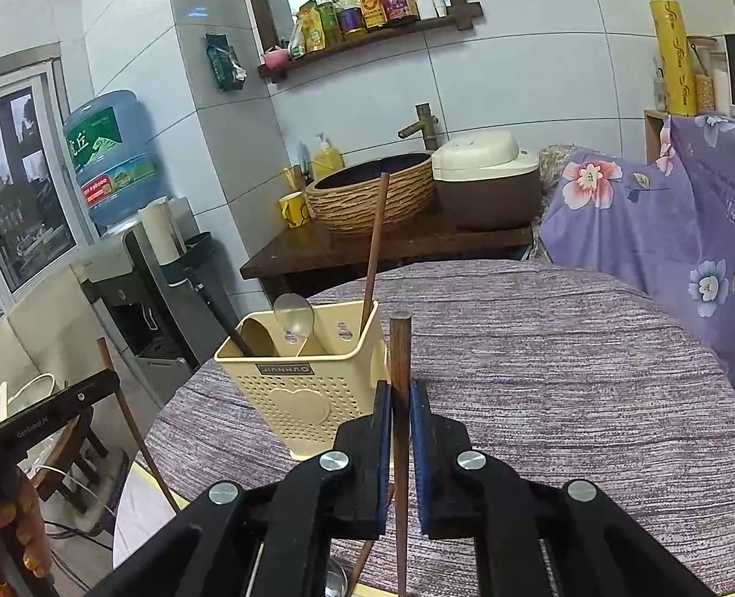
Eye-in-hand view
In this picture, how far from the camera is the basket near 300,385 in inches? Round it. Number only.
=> 11
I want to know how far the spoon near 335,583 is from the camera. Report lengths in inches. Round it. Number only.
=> 9
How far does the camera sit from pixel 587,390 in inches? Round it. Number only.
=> 13
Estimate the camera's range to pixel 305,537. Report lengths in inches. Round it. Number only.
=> 2
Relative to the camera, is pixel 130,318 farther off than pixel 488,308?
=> Yes
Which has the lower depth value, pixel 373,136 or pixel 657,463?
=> pixel 657,463
